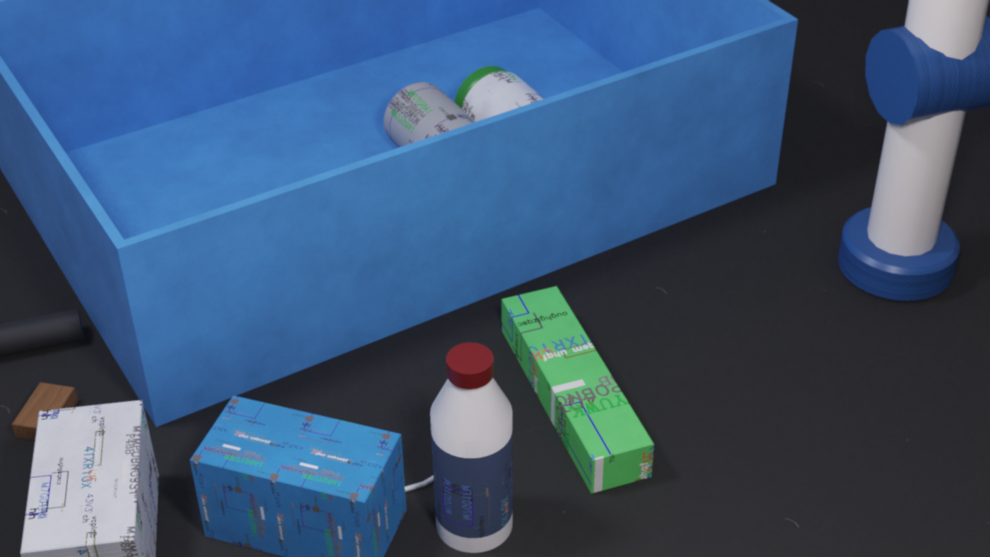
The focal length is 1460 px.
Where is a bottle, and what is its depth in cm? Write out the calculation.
Pixel: (472, 453)
Edges: (432, 447), (512, 447)
Size in the image = 512 - 432 = 80 px
True size: about 5.2 cm
Distance = focal length * true size / size in the image = 1460 * 5.2 / 80 = 94.9 cm
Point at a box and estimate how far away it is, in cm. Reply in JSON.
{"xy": [92, 484], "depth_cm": 95.4}
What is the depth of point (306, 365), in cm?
115.2
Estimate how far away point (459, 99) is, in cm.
136.6
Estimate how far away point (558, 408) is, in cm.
107.7
